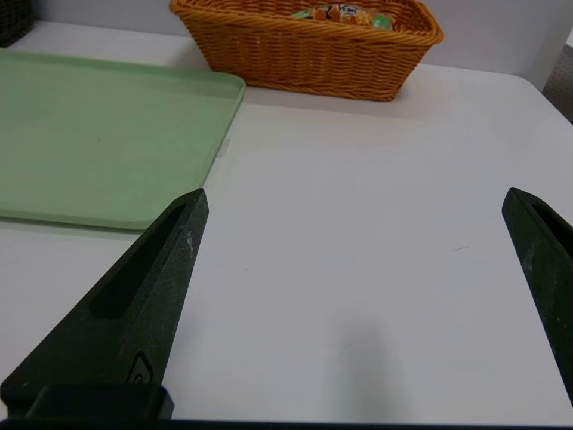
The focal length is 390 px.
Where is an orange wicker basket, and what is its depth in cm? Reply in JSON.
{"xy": [292, 54], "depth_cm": 42.1}
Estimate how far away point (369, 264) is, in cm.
26.2
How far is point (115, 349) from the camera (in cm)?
6.6
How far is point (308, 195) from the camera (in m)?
0.31
